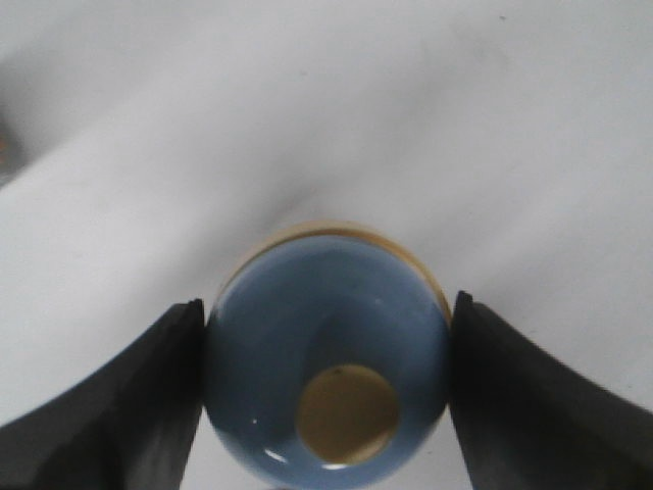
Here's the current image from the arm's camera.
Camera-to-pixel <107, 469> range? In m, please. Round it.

Close to 0.07 m.

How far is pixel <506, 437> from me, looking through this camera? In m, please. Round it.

Somewhere near 0.09 m.

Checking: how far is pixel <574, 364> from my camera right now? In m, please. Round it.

0.21 m from the camera.

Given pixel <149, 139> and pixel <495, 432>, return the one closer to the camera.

The nearer one is pixel <495, 432>.

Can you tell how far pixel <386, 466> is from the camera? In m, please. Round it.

0.10 m, roughly.

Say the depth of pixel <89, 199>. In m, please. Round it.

Estimated at 0.19 m.

